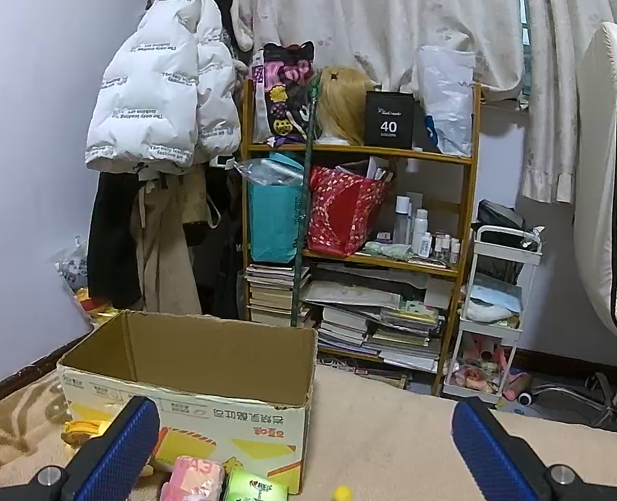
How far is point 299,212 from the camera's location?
104.2cm

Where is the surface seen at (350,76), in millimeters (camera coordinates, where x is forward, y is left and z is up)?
(1003, -129, 542)

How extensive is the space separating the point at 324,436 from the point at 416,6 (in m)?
1.24

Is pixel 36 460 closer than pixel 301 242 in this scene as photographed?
Yes

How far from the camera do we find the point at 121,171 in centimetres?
86.3

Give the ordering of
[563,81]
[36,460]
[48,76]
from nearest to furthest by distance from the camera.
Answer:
[36,460]
[563,81]
[48,76]

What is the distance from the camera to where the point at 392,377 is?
110.2 centimetres

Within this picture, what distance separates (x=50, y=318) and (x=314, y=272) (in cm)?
99.4

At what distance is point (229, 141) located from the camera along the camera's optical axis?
1013mm

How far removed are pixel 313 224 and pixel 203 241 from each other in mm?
424

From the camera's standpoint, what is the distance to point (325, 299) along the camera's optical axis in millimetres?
1123

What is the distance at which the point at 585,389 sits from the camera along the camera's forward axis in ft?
3.24

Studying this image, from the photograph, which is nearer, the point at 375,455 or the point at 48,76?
the point at 375,455

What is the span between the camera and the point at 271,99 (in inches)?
39.18

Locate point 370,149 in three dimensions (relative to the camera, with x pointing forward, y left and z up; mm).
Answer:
(974, -175, 289)

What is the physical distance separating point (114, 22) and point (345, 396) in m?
1.56

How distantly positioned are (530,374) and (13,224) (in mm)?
1965

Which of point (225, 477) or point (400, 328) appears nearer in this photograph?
point (225, 477)

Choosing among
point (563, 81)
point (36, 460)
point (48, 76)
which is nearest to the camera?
point (36, 460)

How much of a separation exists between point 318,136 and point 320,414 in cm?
87.4

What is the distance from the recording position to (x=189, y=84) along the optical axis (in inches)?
33.70

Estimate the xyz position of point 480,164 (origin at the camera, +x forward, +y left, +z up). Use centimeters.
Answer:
(112.6, -60.1, 32.0)

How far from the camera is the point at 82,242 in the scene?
3.677ft
